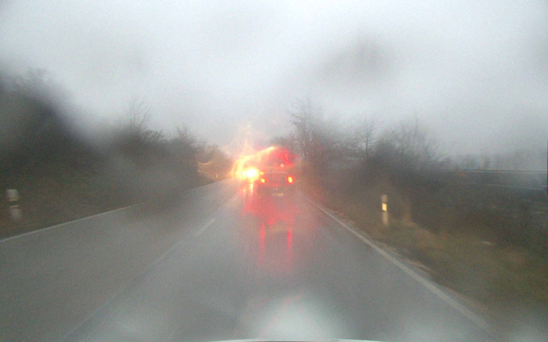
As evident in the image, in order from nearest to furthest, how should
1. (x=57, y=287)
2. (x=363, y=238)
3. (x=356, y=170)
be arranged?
(x=57, y=287), (x=363, y=238), (x=356, y=170)

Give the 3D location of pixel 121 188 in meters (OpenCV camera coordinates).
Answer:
(-9.71, 1.18, 28.55)

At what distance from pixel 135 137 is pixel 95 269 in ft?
100

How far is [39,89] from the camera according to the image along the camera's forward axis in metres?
23.3

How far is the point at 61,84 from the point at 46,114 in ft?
5.24

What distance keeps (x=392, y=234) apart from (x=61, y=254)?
273 inches

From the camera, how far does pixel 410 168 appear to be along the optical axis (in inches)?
771

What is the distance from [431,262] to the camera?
26.0ft

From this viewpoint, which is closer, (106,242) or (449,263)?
(449,263)

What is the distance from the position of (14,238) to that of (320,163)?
125 ft

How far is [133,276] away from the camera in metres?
6.76

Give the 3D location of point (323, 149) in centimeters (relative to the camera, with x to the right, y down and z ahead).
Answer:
(452, -179, 4594)

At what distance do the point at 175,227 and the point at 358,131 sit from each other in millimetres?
23165

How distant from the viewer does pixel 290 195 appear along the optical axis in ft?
61.1

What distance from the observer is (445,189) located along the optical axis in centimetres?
1588

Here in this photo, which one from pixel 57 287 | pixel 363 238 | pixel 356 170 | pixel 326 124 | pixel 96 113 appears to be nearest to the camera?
pixel 57 287

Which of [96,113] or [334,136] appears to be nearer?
[96,113]

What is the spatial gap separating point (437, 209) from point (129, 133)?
26.2 m

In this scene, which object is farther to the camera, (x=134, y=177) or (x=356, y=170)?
(x=134, y=177)

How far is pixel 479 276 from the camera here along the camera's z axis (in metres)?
6.81

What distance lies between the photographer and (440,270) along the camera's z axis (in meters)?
7.25

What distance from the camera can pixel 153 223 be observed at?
43.0ft

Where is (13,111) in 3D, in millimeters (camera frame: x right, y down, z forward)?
(-11965, -2455, 20822)
